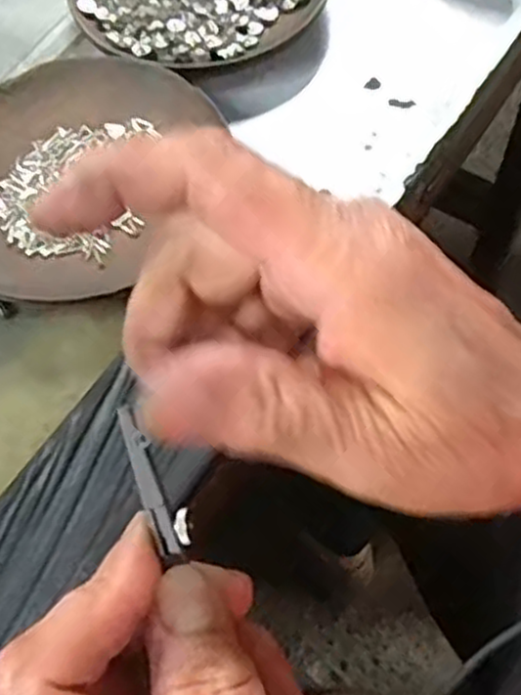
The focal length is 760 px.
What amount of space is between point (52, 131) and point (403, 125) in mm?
142

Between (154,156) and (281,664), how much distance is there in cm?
11.9

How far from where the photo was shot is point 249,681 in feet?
0.511

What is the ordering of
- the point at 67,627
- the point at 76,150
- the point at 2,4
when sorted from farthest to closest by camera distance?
the point at 2,4, the point at 76,150, the point at 67,627

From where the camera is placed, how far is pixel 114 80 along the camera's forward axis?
1.020ft

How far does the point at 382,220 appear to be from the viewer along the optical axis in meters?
0.153

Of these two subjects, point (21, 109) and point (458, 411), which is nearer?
point (458, 411)

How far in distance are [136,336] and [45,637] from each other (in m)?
0.074

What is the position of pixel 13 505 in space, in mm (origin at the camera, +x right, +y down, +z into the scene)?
(-76, 49, 234)

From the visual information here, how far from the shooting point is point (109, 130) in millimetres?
309

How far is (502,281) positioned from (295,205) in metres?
0.964

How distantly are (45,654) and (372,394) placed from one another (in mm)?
82

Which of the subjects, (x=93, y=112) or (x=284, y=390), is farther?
(x=93, y=112)

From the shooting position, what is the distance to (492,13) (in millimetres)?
348

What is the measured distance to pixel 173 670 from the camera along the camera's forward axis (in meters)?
0.155

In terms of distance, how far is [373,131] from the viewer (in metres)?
0.314

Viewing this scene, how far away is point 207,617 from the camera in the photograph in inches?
6.45

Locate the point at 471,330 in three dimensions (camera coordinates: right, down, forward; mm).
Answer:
(45, -4, 161)

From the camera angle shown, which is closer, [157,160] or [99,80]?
[157,160]

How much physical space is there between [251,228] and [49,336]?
0.462 ft

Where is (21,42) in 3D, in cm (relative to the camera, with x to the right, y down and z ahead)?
(-10.7, -13.6, 34.8)

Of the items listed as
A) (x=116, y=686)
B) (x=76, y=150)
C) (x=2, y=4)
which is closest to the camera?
(x=116, y=686)

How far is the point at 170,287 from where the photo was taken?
185 mm
